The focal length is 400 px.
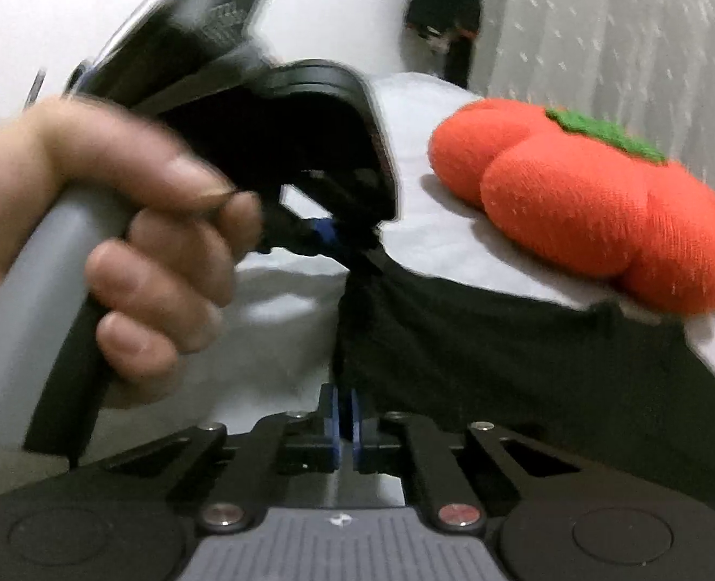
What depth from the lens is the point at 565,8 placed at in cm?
162.9

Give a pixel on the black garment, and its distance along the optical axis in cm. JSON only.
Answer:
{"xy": [473, 352], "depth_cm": 19.4}

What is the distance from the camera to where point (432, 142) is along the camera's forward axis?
14.87 inches

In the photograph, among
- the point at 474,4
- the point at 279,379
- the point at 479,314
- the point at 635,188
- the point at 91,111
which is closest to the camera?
the point at 91,111

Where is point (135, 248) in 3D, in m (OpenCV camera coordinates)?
(-0.058, -0.011, 0.093)

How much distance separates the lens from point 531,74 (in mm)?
1957

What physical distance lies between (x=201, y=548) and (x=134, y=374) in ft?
0.19

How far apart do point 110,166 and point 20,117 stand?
0.04 meters

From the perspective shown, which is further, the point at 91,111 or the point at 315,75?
the point at 315,75

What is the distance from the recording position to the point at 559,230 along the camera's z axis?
0.26m

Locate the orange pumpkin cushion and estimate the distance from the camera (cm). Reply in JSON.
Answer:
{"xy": [592, 196], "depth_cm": 24.8}

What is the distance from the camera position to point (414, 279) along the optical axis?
241 millimetres

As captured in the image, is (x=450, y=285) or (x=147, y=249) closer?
(x=147, y=249)

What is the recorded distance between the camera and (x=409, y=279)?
0.24m

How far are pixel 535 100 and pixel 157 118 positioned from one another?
2.45 metres

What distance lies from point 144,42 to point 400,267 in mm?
195

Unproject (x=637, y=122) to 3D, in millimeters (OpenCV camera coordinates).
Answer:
(1505, -904, 1621)

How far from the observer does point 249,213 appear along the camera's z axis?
0.413 ft

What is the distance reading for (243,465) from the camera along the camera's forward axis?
7.1 centimetres
